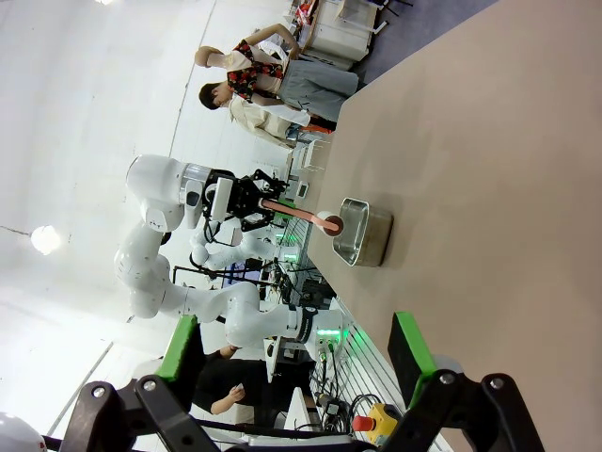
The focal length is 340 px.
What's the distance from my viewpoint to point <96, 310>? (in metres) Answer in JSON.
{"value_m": 3.95}
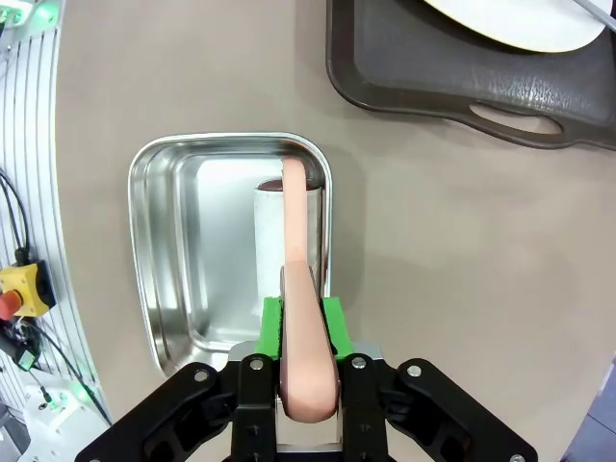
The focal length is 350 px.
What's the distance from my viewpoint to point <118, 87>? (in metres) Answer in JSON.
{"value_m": 0.24}
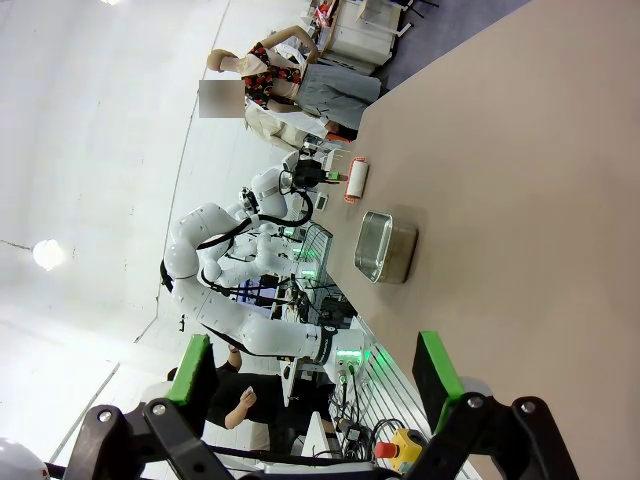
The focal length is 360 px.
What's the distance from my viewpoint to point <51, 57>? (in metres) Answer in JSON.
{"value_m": 3.40}
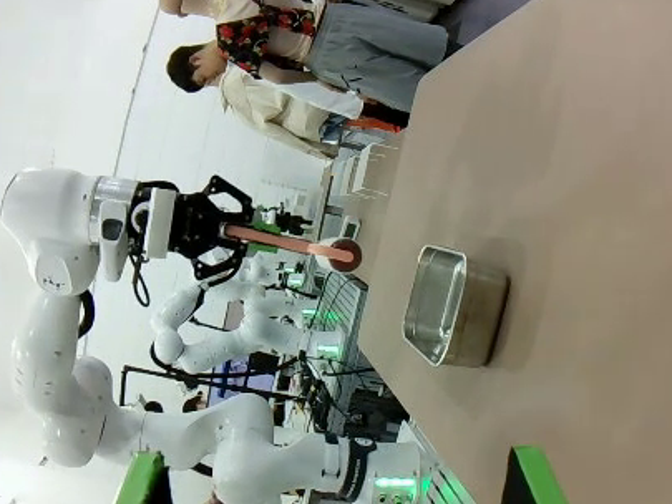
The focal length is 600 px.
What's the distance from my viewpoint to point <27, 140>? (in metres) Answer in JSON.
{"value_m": 4.27}
